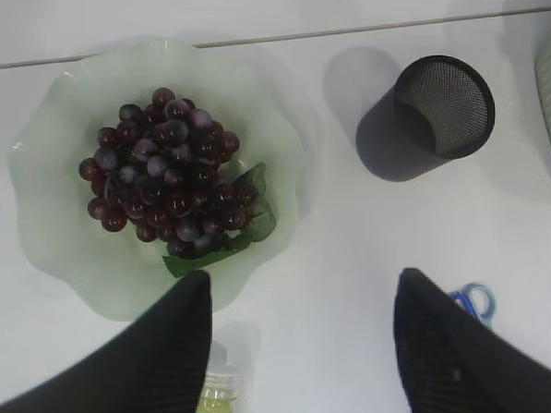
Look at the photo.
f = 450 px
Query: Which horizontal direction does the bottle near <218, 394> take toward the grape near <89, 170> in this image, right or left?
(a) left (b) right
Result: a
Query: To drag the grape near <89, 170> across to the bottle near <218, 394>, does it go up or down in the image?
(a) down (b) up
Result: a
